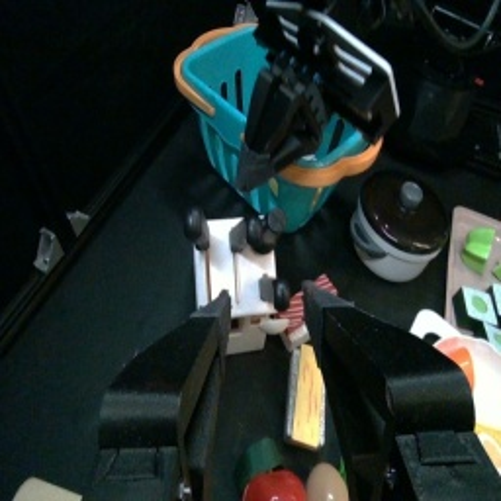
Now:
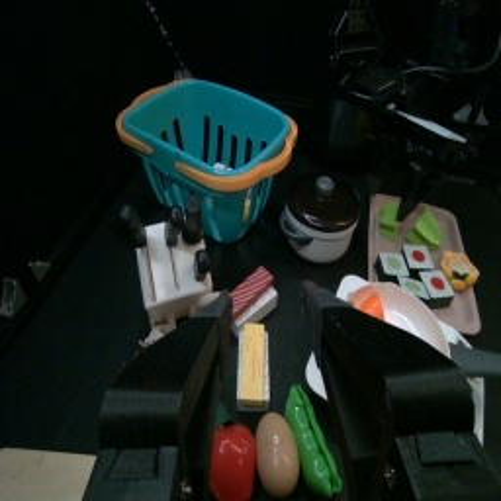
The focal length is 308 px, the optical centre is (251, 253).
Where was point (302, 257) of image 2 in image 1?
[369, 270]
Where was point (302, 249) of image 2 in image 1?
[371, 261]
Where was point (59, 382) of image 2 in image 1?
[92, 359]
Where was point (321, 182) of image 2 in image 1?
[408, 190]
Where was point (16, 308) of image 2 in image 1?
[52, 263]
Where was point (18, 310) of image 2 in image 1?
[54, 265]
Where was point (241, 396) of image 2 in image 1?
[294, 435]
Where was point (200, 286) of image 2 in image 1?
[265, 307]
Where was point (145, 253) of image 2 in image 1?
[205, 255]
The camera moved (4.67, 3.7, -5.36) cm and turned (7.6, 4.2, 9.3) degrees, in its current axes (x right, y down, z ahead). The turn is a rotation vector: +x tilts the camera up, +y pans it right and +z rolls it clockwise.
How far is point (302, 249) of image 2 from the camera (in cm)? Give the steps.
Same point in image 1: (371, 261)
Lens distortion: small
Corrected for the turn = (371, 261) rotated by (-7.6, -4.2, -9.3) degrees = (350, 284)
Shift in x = 350 − 302 = 48 px
Pixels from centre = 350 − 251 = 99 px
Depth = (focal length × move right − pixels from centre × move ahead) ÷ shift = (308 × 4.67 − 99 × (-5.36)) ÷ 48 = (1438.36 − (-530.64)) ÷ 48 = 1969 ÷ 48 = 41.0 cm
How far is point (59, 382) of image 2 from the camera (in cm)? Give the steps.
Same point in image 1: (92, 359)
Lens distortion: small, but non-square pixels can throw off triangulation
Depth ≈ 32.3 cm
